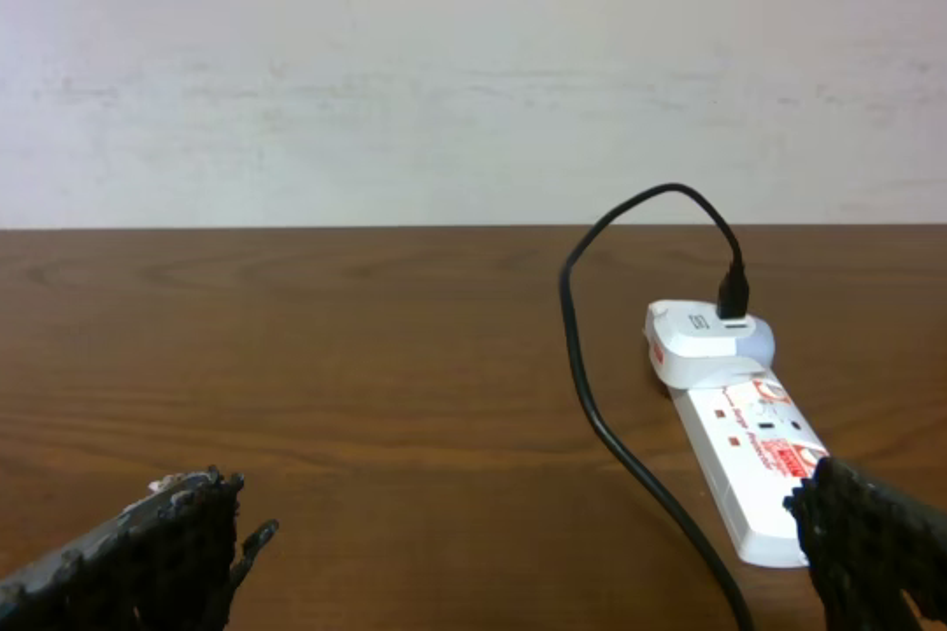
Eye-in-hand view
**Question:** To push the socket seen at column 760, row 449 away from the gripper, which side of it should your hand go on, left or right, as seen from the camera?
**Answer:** Left

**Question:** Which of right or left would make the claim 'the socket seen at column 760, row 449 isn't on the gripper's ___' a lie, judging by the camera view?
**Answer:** Right

